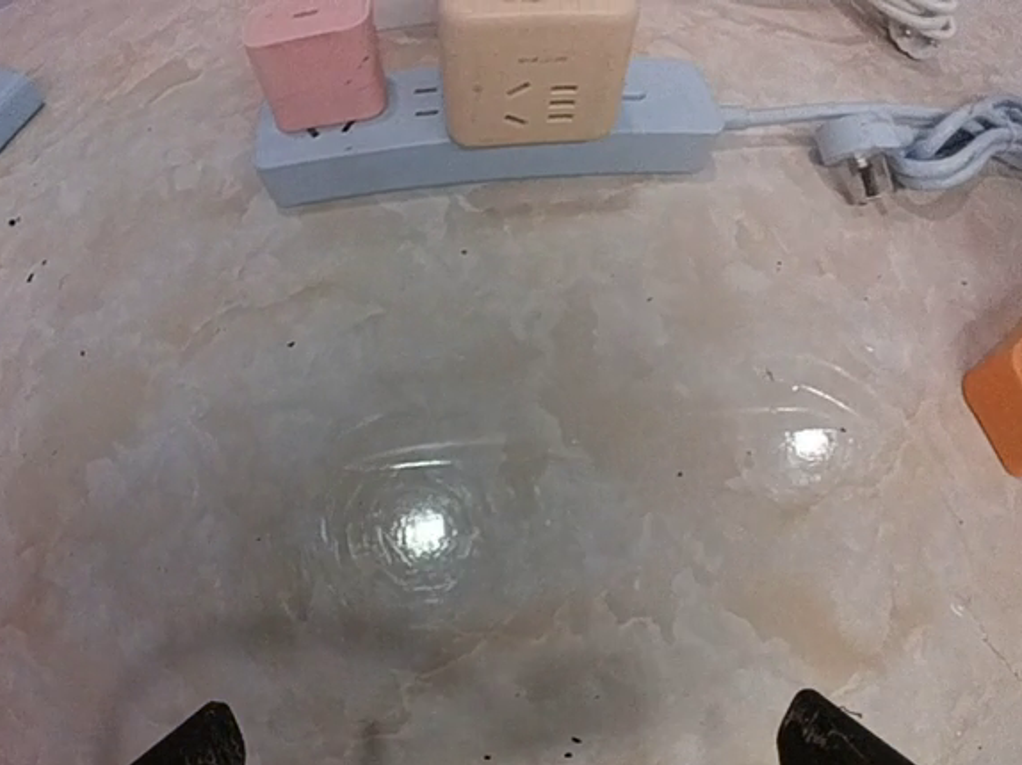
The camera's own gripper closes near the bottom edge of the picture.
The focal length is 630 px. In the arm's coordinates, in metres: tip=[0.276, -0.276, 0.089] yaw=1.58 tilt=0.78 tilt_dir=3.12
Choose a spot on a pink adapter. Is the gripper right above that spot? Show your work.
Pink adapter: at (312, 48)
Where the gripper would land: (500, 692)
Gap right in the image ≈ -0.057 m
Gap up in the image ≈ 0.186 m
Image right, in the arm's axes = (cos(yaw), sin(yaw)) = (cos(1.58), sin(1.58)) = (-0.009, 1.000)
Image up, in the arm's axes = (-sin(yaw), cos(yaw)) = (-1.000, -0.009)
Move = gap right * image right + gap up * image up = -0.057 * (-0.009, 1.000) + 0.186 * (-1.000, -0.009) = (-0.185, -0.059) m
New position = tip + move = (0.276, -0.276) + (-0.185, -0.059) = (0.091, -0.335) m
Distance to move = sqrt((-0.185)^2 + (-0.059)^2) = 0.194 m
Lined up (within 0.02 m)? 0.194 >= 0.02, so no
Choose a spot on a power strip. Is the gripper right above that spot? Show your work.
Power strip: at (668, 125)
Where the gripper would land: (500, 692)
Gap right in the image ≈ 0.063 m
Gap up in the image ≈ 0.184 m
Image right, in the arm's axes = (cos(yaw), sin(yaw)) = (cos(1.58), sin(1.58)) = (-0.009, 1.000)
Image up, in the arm's axes = (-sin(yaw), cos(yaw)) = (-1.000, -0.009)
Move = gap right * image right + gap up * image up = 0.063 * (-0.009, 1.000) + 0.184 * (-1.000, -0.009) = (-0.185, 0.061) m
New position = tip + move = (0.276, -0.276) + (-0.185, 0.061) = (0.091, -0.215) m
Distance to move = sqrt((-0.185)^2 + 0.061^2) = 0.195 m
Lined up (within 0.02 m)? 0.195 >= 0.02, so no
